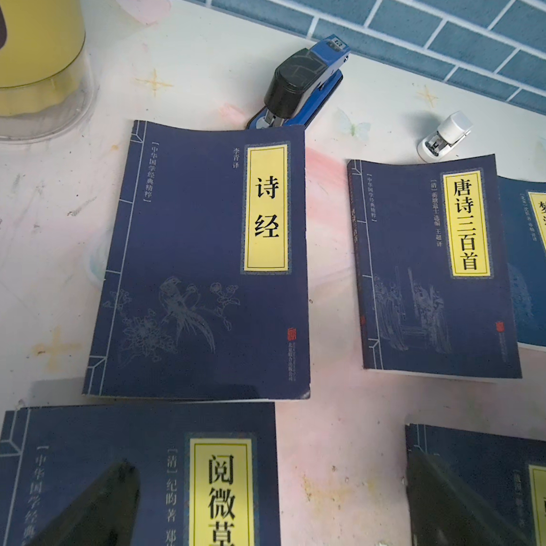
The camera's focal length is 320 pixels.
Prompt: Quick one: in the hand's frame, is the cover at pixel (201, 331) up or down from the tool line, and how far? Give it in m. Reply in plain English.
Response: The up/down offset of the cover at pixel (201, 331) from the tool axis, in the gripper's frame, is 0.029 m down.

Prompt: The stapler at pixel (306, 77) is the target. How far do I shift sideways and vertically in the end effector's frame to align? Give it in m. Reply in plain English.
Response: Aligning the claw with the stapler at pixel (306, 77) in the gripper frame takes 0.025 m right and 0.104 m up.

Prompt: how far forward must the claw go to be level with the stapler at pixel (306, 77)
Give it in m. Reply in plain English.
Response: The stapler at pixel (306, 77) lies ahead of the gripper tips, along the gripper axis, by 0.215 m.

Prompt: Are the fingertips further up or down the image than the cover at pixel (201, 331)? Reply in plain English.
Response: The fingertips are further down in the image.

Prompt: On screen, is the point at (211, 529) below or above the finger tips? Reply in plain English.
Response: The point at (211, 529) appears below the finger tips in the image.

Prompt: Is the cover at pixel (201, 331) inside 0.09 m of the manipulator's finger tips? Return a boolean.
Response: False

